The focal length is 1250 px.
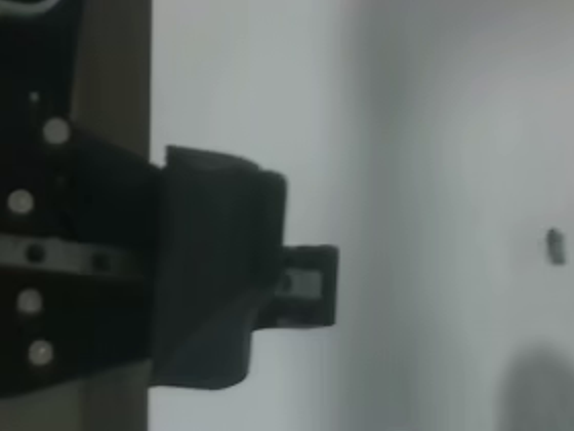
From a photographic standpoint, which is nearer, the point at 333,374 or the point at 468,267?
the point at 468,267

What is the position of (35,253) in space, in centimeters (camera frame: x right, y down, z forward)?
(-5.8, 0.9, 28.4)

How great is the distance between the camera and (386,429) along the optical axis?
0.46 m

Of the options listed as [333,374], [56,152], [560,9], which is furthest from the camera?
[333,374]

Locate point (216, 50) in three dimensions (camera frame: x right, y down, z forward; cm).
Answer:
(-3.4, -8.0, 60.8)

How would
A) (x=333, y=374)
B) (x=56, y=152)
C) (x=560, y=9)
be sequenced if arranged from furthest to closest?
(x=333, y=374) → (x=560, y=9) → (x=56, y=152)

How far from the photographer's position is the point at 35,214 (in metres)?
0.28

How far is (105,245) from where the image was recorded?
0.945 feet

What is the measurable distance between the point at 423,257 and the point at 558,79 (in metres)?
0.09

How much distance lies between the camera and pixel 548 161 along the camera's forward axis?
370 mm

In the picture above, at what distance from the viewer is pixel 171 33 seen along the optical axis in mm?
668

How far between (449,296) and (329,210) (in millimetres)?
94

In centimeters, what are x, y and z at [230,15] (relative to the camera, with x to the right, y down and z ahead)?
(-2.6, -9.4, 58.7)

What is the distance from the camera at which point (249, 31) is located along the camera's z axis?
57.0 cm

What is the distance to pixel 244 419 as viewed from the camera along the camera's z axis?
59.0 centimetres

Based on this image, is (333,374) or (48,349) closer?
(48,349)

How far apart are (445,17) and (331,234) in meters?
0.12

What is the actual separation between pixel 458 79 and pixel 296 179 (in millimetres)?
131

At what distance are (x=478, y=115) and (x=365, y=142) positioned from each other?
76 mm

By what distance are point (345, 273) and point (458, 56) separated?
0.371 feet

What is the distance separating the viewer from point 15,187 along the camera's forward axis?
282 mm

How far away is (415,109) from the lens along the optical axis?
1.430ft
